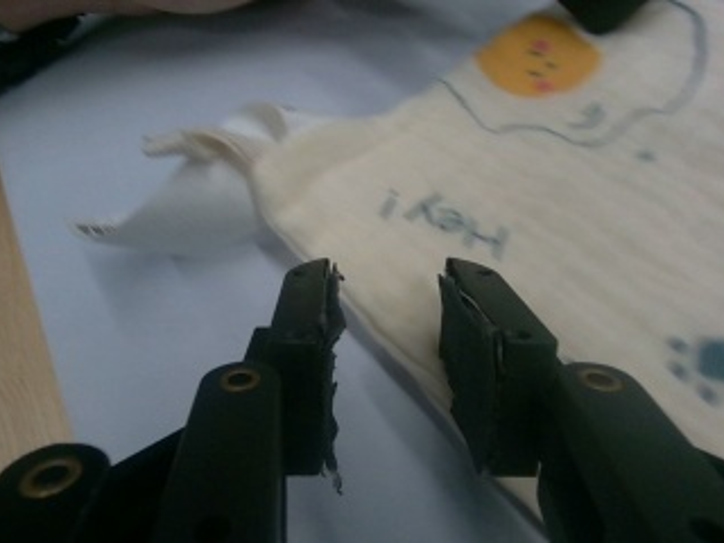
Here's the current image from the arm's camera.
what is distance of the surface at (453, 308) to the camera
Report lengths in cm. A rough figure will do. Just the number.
9
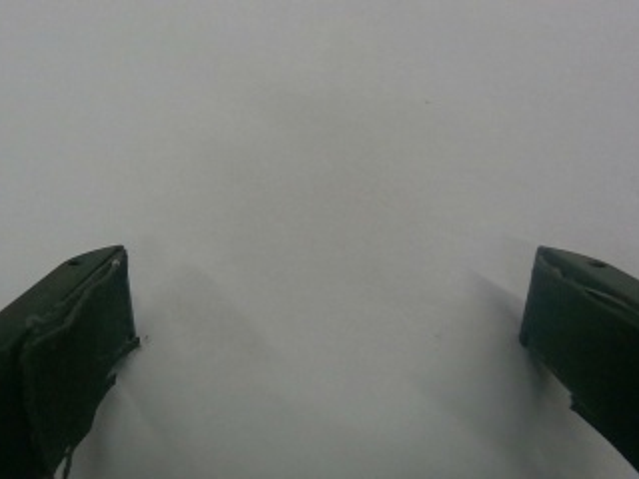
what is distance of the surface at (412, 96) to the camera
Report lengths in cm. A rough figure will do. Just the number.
15
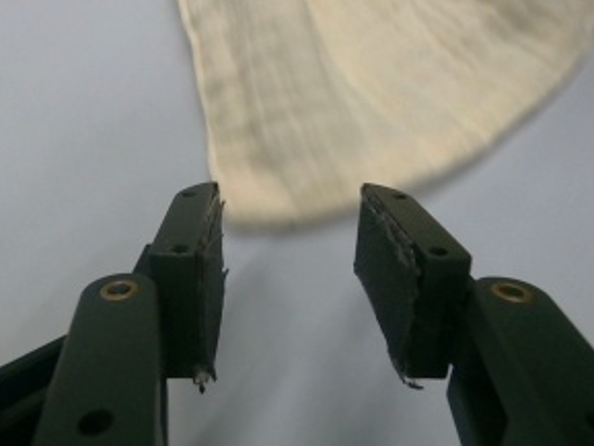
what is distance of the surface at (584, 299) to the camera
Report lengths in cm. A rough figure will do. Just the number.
14
